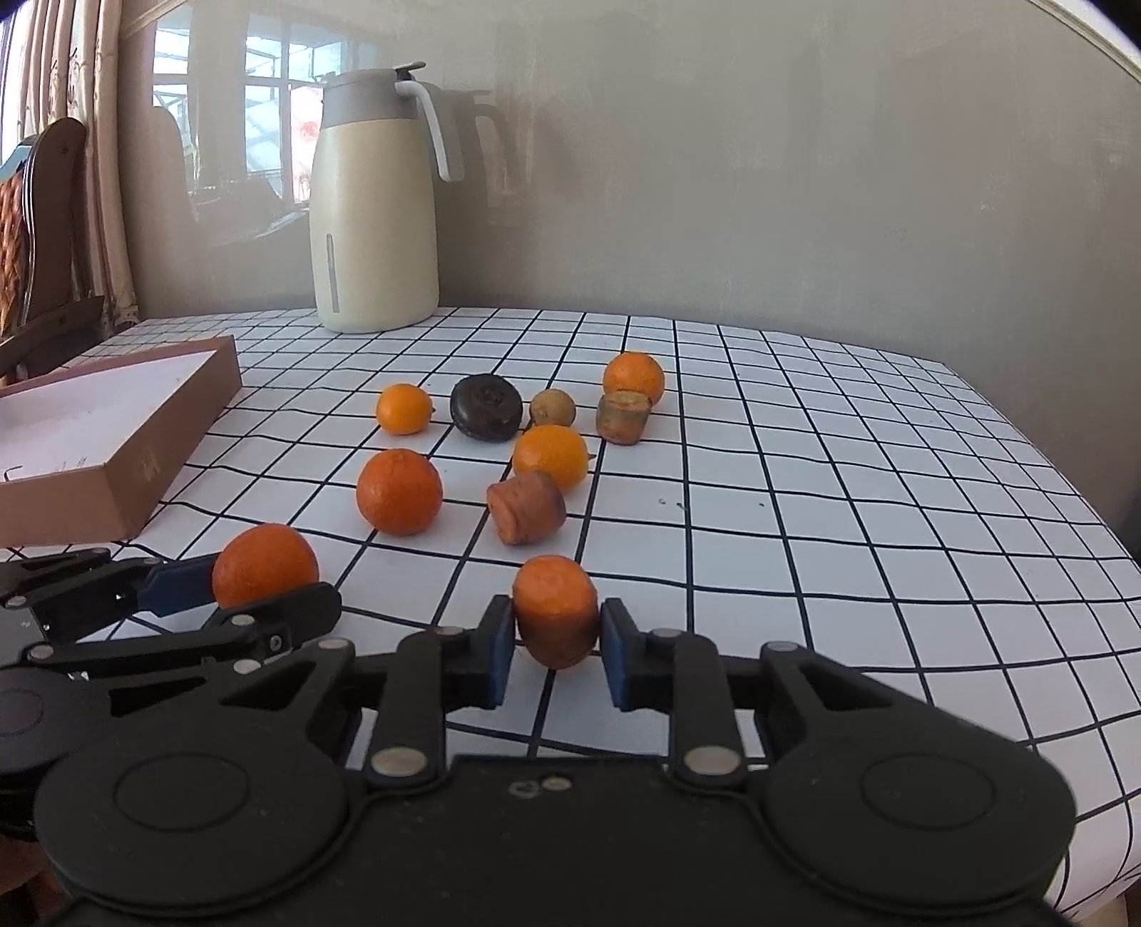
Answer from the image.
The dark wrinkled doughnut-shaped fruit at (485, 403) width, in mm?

Edge to edge, the dark wrinkled doughnut-shaped fruit at (485, 403) spans 42 mm.

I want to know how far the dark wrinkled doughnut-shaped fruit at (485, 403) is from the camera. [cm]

In camera coordinates, the dark wrinkled doughnut-shaped fruit at (485, 403) has a depth of 29.8 cm.

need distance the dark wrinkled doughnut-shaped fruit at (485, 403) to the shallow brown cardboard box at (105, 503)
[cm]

distance from the dark wrinkled doughnut-shaped fruit at (485, 403) to the shallow brown cardboard box at (105, 503) is roughly 22.3 cm

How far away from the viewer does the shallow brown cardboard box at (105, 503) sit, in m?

Relative to the camera, the shallow brown cardboard box at (105, 503) sits at a depth of 0.202 m.

